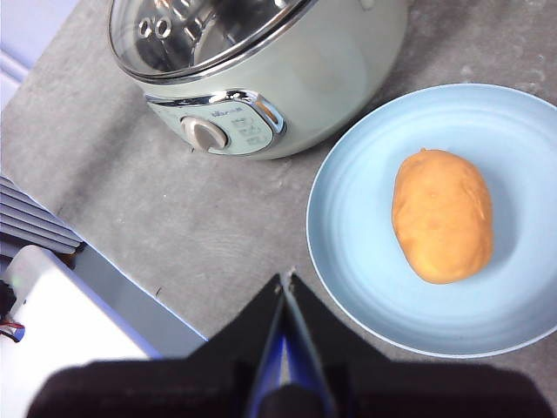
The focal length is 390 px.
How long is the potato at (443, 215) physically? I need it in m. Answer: 0.088 m
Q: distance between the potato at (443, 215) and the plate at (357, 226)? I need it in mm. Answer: 89 mm
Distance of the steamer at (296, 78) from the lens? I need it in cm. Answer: 28.0 cm
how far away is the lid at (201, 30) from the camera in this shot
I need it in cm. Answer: 40.6 cm
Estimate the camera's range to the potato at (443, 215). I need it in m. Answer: 0.237 m
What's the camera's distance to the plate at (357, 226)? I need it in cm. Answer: 31.7 cm
